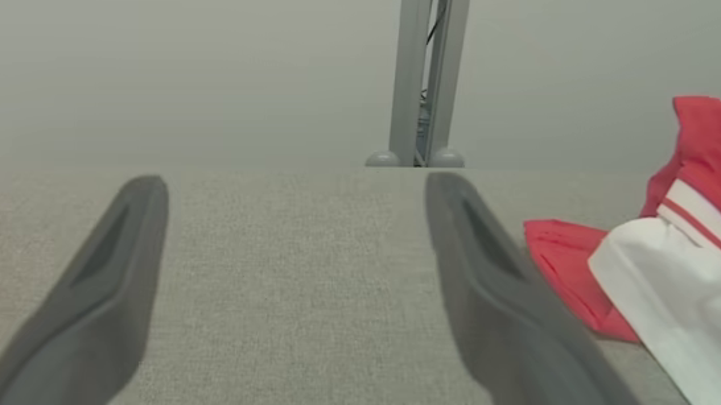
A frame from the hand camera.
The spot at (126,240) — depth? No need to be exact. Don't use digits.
eight centimetres
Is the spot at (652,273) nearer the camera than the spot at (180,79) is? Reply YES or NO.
YES
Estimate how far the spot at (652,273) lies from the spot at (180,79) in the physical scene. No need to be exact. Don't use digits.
fifty-two centimetres
